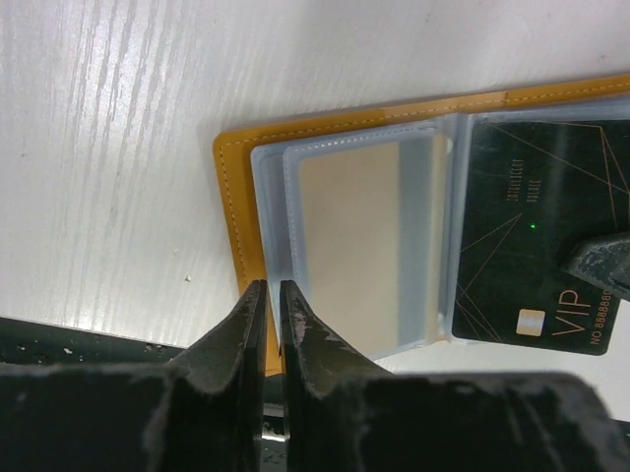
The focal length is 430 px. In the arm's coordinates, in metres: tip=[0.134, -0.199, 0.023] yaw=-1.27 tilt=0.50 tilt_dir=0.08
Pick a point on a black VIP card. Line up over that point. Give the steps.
Black VIP card: pixel (559, 174)
Going straight down, the gripper lands at: (269, 274)
Gap right in the picture ≈ 0.096 m
Gap up in the picture ≈ 0.039 m
Picture right, in the arm's axes = (cos(yaw), sin(yaw)) = (cos(-1.27), sin(-1.27)) = (0.296, -0.955)
Picture up, in the arm's axes = (-sin(yaw), cos(yaw)) = (0.955, 0.296)
Move = gap right × picture right + gap up × picture up = 0.096 × (0.296, -0.955) + 0.039 × (0.955, 0.296) = (0.066, -0.080) m
Goal = tip + move = (0.134, -0.199) + (0.066, -0.080) = (0.200, -0.279) m
Length of the move = √(0.066² + (-0.080)²) = 0.104 m
Already lined up (within 0.02 m)? 0.104 ≥ 0.02, so no
